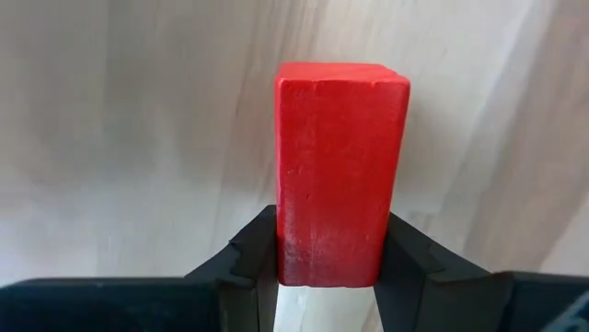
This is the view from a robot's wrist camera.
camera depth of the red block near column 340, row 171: 72 mm.
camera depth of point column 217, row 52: 98 mm.
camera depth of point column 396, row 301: 77 mm.
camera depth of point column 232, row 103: 103 mm.
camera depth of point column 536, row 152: 112 mm.
